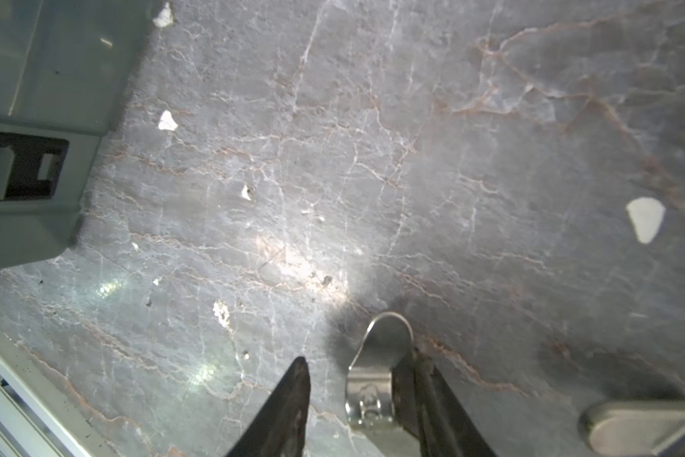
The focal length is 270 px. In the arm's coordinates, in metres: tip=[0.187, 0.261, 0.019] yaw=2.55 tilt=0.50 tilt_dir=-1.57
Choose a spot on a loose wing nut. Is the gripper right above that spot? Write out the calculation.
Loose wing nut: at (376, 374)
Where the gripper would land: (356, 372)
Gap right in the image ≈ 0.010 m
Gap up in the image ≈ 0.007 m
Image right, in the arm's axes = (cos(yaw), sin(yaw)) = (cos(2.55), sin(2.55)) = (-0.830, 0.558)
Image up, in the arm's axes = (-sin(yaw), cos(yaw)) = (-0.558, -0.830)
Move = gap right × image right + gap up × image up = 0.010 × (-0.830, 0.558) + 0.007 × (-0.558, -0.830) = (-0.012, 0.000) m
New position = tip + move = (0.187, 0.261) + (-0.012, 0.000) = (0.175, 0.261) m
Length of the move = √((-0.012)² + 0.000²) = 0.012 m
Lined up (within 0.02 m)? 0.012 < 0.02, so yes
